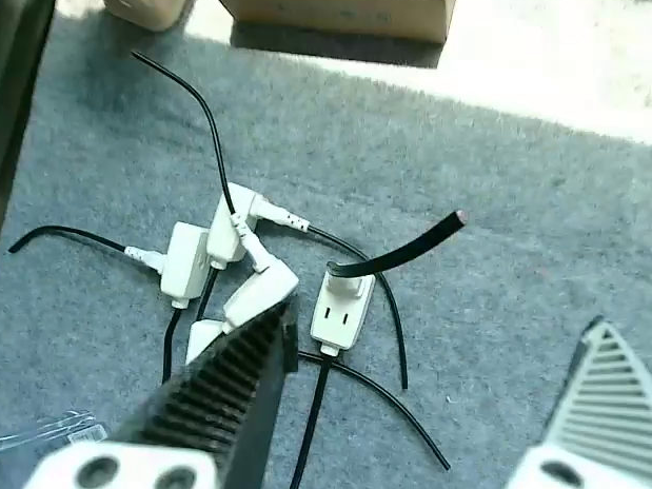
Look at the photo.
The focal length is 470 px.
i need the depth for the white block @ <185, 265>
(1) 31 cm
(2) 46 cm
1
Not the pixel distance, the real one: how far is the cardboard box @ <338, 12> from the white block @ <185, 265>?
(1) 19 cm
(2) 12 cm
1
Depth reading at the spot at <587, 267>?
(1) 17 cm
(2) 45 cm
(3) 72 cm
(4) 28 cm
4
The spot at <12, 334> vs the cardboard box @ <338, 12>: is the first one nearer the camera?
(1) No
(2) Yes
1
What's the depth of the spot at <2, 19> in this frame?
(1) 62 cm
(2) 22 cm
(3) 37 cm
3
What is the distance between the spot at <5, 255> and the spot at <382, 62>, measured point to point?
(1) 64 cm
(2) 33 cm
2
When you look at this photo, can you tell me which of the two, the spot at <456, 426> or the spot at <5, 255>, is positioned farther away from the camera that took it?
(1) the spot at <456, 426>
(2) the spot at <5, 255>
2
